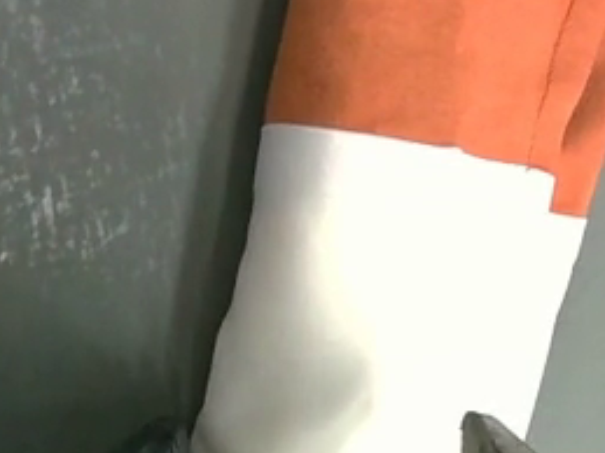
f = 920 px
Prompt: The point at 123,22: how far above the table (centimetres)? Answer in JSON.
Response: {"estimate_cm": 0.0}

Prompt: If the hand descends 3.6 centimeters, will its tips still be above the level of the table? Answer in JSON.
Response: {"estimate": false}

